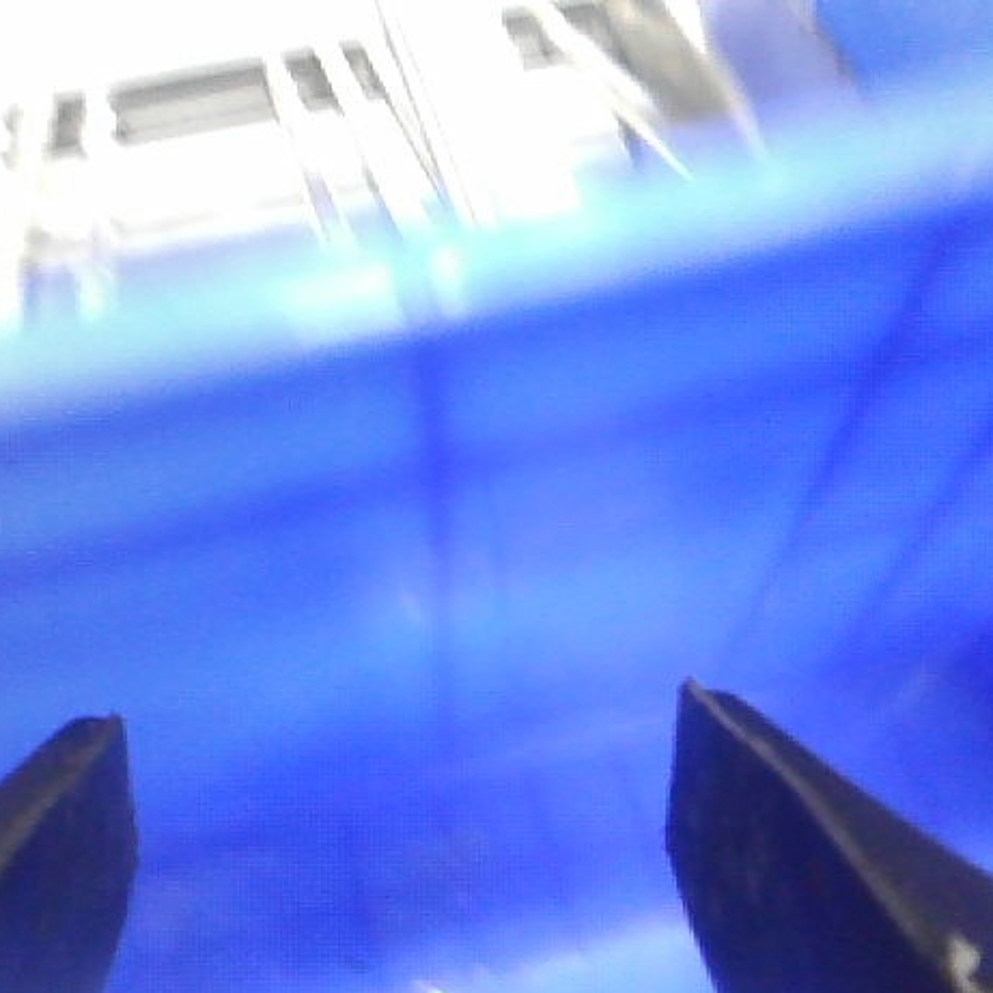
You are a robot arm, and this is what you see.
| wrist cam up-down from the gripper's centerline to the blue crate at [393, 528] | up: 1.1 centimetres |
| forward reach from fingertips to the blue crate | 4.7 centimetres |
